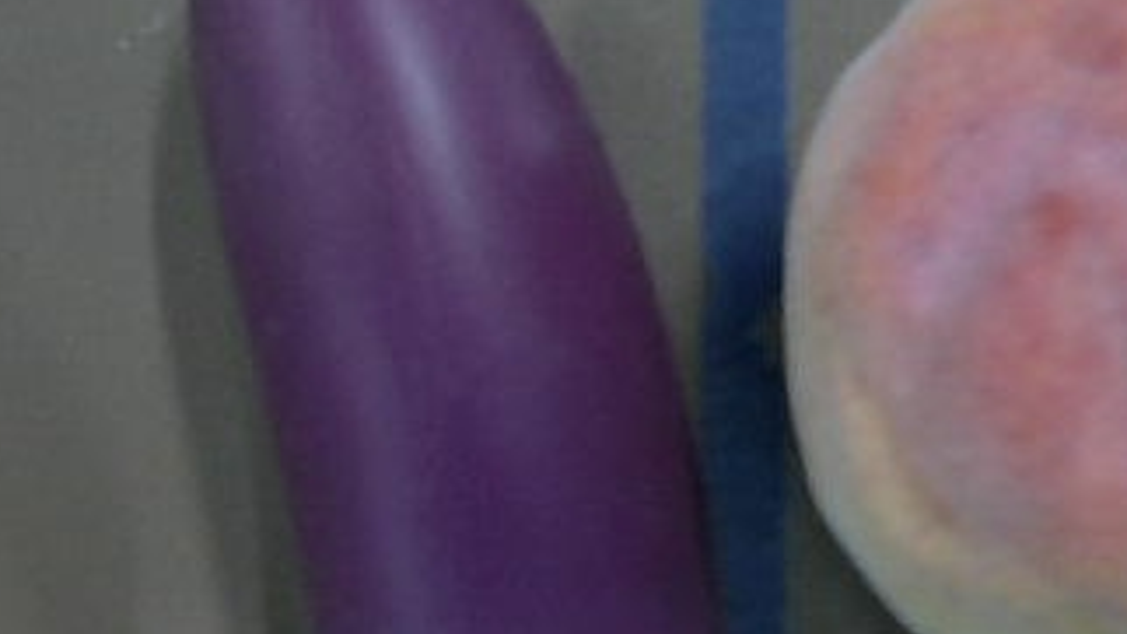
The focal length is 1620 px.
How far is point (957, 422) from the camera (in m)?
0.128
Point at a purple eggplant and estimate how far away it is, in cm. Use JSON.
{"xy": [432, 246], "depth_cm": 15.0}
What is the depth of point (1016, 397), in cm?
12.5
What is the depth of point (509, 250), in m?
0.151
